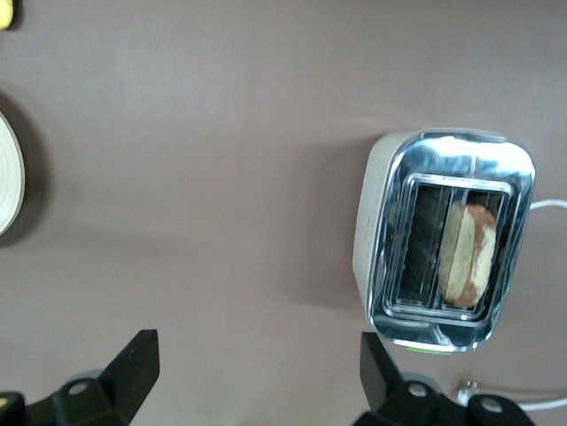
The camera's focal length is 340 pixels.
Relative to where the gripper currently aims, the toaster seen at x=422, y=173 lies 0.15 meters to the right and 0.08 meters up.
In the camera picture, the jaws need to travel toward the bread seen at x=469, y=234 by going up.
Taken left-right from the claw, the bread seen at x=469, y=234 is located 0.19 meters to the right.
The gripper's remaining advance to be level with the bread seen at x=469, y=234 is 0.17 meters.
